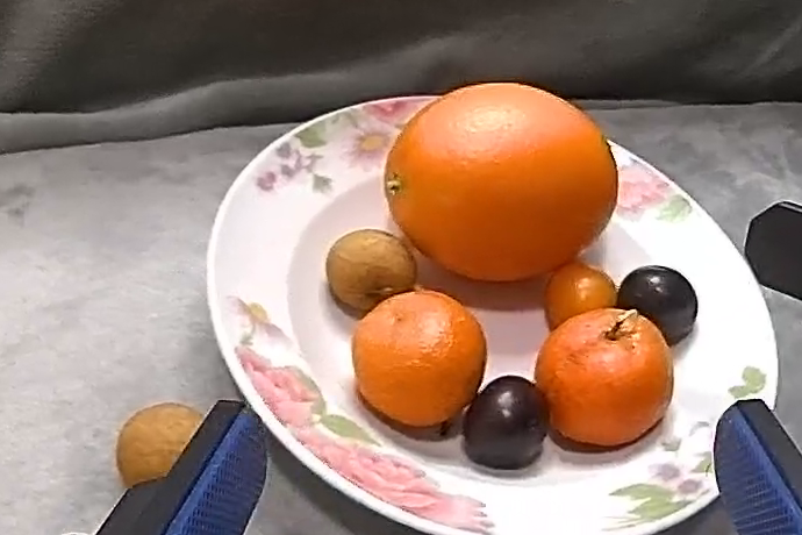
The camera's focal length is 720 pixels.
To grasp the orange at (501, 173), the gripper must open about 0.074 m.
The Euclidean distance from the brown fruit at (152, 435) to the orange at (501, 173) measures 0.121 m.
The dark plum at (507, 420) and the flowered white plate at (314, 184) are 0.105 m apart.
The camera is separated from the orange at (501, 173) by 0.210 m.
